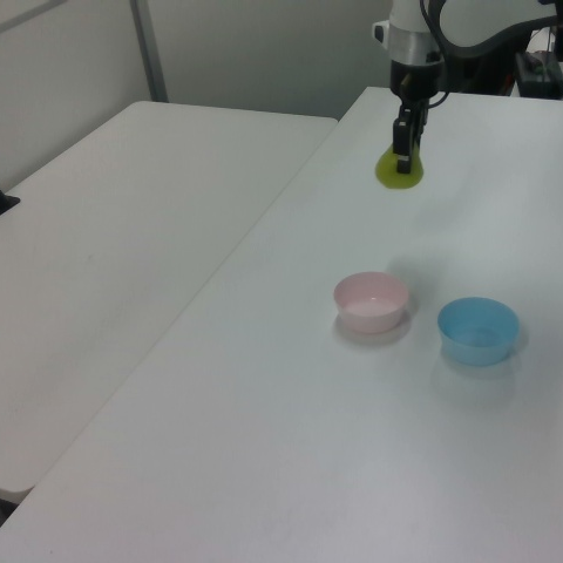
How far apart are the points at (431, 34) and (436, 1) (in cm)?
10.6
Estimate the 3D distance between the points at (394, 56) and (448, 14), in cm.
16.5
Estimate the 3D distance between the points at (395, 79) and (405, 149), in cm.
10.4
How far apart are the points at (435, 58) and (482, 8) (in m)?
0.154
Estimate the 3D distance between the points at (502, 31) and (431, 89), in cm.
19.5
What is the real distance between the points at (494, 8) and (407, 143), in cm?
26.2
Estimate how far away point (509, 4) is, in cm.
83.4
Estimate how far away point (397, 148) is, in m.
1.082
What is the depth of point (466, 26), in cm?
85.4
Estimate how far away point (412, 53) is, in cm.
99.3
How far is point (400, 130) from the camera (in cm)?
104.7
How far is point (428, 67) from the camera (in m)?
1.038
